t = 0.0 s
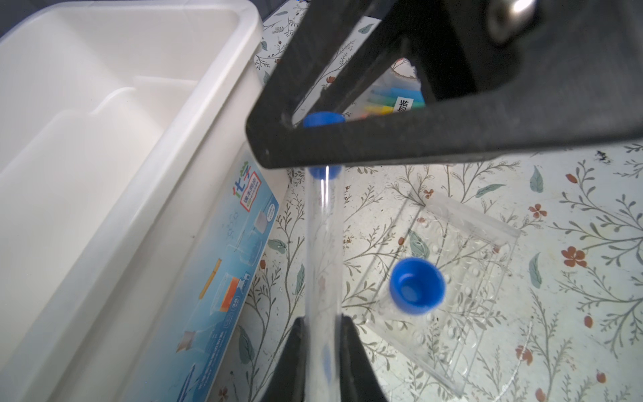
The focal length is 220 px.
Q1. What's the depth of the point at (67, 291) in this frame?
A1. 79 mm

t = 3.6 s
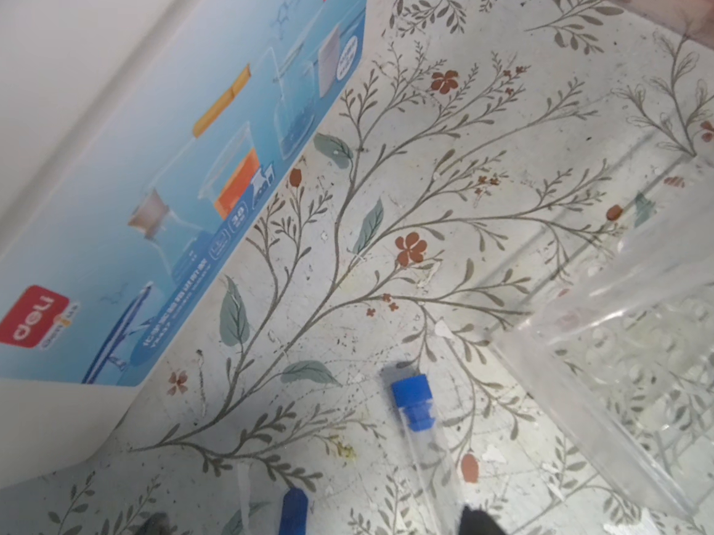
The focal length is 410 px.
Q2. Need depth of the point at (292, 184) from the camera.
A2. 215 mm

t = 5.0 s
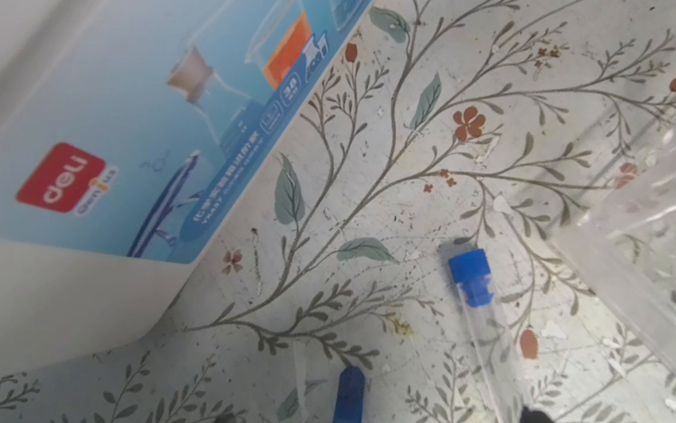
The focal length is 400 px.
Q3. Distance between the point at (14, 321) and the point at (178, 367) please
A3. 84 mm

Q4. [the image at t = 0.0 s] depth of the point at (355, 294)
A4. 223 mm

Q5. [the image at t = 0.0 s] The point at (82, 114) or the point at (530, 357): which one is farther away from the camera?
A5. the point at (82, 114)

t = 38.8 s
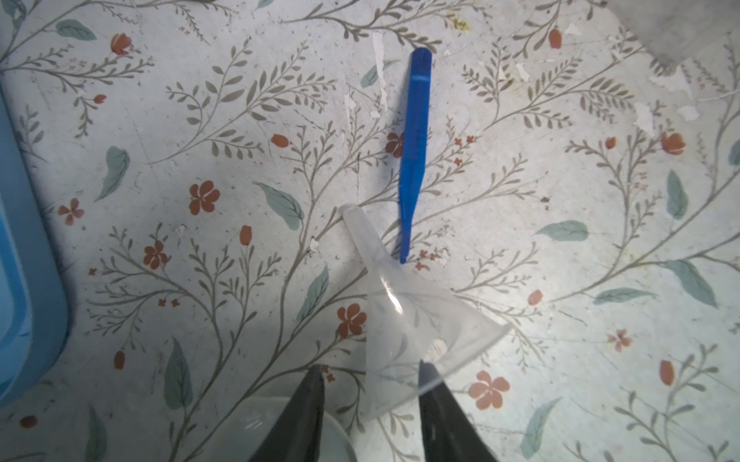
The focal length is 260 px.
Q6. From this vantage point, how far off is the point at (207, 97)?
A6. 139 mm

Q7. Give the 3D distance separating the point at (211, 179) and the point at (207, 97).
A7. 42 mm

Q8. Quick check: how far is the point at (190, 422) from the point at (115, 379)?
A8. 42 mm

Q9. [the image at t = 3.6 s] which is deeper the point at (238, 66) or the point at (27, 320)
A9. the point at (238, 66)

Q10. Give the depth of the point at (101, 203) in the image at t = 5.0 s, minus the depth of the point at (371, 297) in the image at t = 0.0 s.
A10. -103 mm

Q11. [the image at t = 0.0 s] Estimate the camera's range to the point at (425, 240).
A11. 234 mm

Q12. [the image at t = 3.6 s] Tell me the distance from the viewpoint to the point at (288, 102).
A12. 165 mm

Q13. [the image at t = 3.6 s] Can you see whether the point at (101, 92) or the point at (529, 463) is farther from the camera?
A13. the point at (529, 463)

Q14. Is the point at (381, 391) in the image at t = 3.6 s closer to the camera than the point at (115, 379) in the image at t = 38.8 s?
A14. no

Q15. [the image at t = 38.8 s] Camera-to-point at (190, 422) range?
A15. 125 mm

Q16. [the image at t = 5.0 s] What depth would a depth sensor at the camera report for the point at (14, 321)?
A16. 115 mm

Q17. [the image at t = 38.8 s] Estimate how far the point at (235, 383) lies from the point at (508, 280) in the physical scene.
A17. 143 mm

